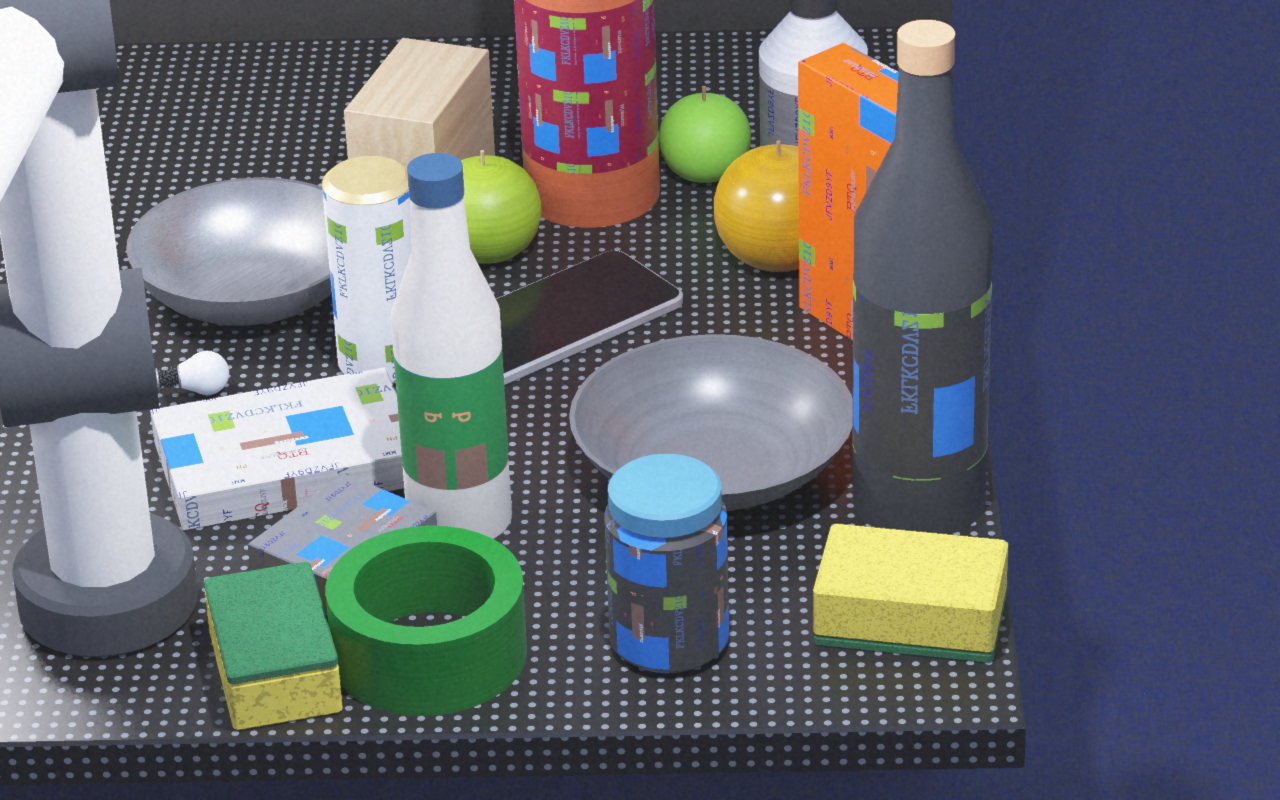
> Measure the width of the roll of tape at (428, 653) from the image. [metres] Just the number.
0.10
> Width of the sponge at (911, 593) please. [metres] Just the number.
0.07
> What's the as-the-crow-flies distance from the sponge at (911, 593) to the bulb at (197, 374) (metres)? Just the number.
0.48
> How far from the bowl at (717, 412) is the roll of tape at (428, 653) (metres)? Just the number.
0.31
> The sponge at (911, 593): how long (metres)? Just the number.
0.10
